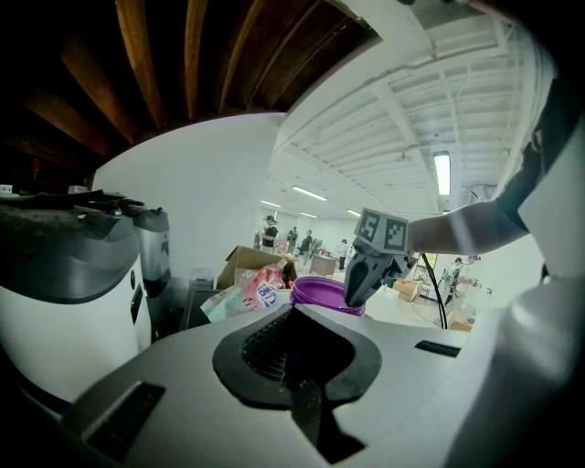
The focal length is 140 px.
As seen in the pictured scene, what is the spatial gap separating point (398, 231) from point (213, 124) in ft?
5.347

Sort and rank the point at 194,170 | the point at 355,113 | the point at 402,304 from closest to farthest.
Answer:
the point at 194,170
the point at 355,113
the point at 402,304

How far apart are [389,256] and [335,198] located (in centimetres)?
456.2

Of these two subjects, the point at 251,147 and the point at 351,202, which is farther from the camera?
the point at 351,202

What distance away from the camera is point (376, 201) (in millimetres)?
3757

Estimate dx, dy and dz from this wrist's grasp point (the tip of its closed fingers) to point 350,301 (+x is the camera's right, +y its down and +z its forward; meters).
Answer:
(0.111, 0.078, 0.140)

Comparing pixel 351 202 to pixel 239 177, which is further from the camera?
pixel 351 202

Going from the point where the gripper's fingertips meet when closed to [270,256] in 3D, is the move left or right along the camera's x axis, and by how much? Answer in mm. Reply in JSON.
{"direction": "left", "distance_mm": 181}

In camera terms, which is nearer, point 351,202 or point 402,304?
point 402,304

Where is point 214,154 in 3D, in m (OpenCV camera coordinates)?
(-0.719, -0.771, 1.090)

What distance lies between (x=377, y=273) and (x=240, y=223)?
4.351 ft

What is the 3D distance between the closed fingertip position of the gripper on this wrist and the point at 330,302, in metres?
0.290

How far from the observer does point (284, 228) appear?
5.353 m

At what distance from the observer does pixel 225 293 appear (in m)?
0.316

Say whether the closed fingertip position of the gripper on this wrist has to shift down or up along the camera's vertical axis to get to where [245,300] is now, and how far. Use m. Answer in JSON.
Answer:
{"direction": "down", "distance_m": 0.102}

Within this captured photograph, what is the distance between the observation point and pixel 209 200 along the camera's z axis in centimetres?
114.6

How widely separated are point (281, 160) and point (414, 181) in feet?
9.061

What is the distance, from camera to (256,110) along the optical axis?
1137 millimetres

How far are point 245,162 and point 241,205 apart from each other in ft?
1.469

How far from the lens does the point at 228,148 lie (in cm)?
114.8

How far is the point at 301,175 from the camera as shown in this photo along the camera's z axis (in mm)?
3303

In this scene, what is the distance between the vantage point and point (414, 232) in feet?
0.713

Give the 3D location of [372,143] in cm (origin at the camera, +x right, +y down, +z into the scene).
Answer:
(117.8, -134.6, 160.6)

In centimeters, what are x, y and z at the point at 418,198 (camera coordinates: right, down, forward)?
(313.9, -91.8, 263.9)

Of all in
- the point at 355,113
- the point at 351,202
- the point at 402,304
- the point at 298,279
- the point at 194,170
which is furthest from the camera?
the point at 351,202

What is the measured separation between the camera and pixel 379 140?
1.496 meters

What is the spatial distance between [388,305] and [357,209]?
142.04 inches
